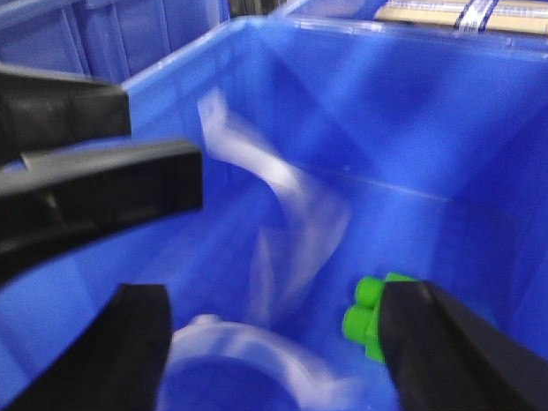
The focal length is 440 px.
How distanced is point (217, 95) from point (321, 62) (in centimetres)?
11.4

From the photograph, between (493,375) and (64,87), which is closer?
(493,375)

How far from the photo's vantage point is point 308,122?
484mm

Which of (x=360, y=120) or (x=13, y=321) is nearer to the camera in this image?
(x=13, y=321)

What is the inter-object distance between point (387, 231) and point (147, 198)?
32.7 centimetres

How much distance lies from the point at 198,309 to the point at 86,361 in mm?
300

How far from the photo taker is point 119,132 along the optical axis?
195 mm

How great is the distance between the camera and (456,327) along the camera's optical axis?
8.6 centimetres

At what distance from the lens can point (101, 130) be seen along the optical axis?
0.190 m

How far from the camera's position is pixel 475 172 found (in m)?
0.426

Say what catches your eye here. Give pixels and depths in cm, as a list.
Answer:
- blue bin (413,128): 43.1 cm
- PVC pipe (246,345): 35.4 cm
- green toy brick (364,318): 33.1 cm

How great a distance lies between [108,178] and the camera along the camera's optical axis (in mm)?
126

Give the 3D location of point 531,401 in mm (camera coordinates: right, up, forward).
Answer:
(37, -28, 64)

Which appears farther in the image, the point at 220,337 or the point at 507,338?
the point at 220,337

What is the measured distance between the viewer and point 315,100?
46.5 cm

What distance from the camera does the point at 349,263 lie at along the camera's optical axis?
15.68 inches

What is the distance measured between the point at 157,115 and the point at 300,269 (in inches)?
7.09

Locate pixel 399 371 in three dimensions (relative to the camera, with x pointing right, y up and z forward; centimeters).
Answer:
(2.6, -3.5, 9.4)
